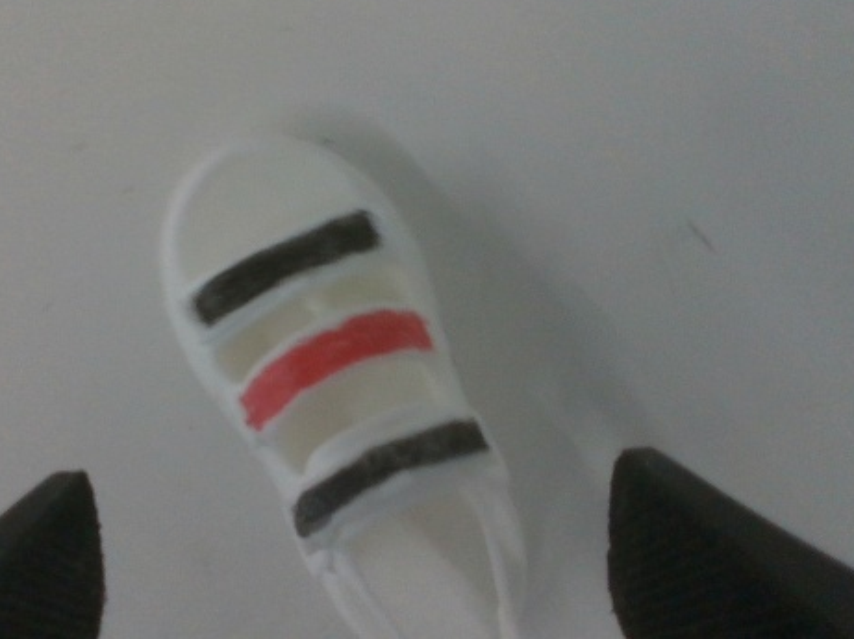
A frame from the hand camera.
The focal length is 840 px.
Input: How far ahead of your fingertips is the shoe near x=338, y=399, counting only the way the gripper faces, in inches?
Output: approximately 1.9 in
